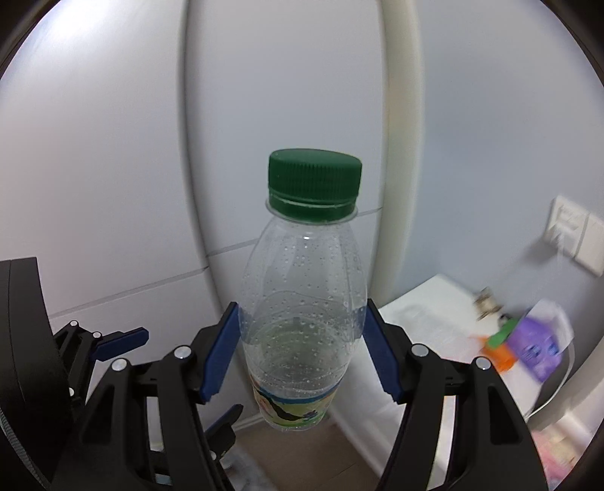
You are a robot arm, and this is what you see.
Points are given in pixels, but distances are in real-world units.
dist point (461, 294) to point (347, 92) - 0.505 m
point (149, 358) vs point (461, 294) nearer - point (149, 358)
camera depth of point (375, 122) - 0.445 m
measured depth of point (355, 139) - 0.437 m
point (422, 79) depth estimate - 0.391 m
